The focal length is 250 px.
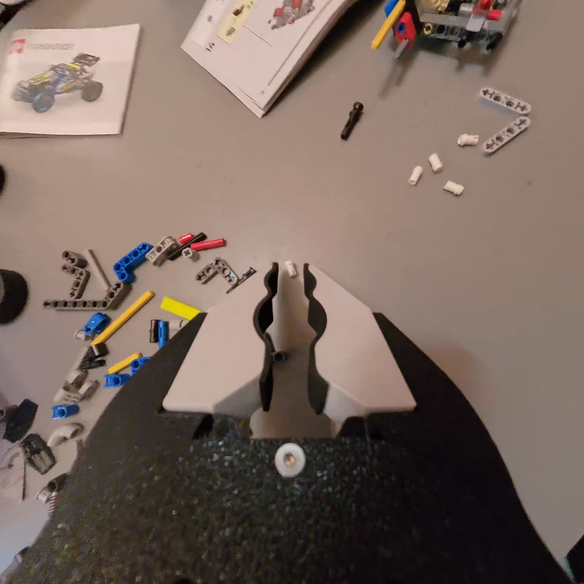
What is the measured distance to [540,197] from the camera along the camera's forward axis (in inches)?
5.72

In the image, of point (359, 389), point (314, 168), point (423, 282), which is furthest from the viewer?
point (314, 168)

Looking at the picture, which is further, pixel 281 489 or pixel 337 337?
pixel 337 337

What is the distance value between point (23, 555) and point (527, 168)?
39.6 cm

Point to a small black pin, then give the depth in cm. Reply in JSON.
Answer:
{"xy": [278, 356], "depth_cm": 15.2}

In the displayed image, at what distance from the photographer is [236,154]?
0.182 m

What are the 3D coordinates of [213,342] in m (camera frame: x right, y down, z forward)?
(-0.027, 0.017, 0.083)

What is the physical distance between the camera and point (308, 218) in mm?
166

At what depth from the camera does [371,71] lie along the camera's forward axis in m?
0.174

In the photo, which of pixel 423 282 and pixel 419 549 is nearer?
pixel 419 549

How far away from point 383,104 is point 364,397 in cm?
19.4

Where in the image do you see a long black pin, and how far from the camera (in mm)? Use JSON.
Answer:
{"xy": [351, 120], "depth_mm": 165}

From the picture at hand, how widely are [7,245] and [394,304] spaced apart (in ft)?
1.000

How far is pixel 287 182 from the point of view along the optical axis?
0.172 m

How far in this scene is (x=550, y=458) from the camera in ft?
0.415

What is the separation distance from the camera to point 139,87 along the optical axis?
20.4 centimetres

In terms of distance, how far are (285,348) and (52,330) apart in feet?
0.581

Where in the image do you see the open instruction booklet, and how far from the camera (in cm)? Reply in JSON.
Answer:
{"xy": [252, 47], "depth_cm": 18.0}

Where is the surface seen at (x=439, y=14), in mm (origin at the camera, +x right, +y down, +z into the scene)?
(95, -179, 158)

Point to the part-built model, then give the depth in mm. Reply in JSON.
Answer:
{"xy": [455, 22], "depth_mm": 150}

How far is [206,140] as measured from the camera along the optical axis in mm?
187
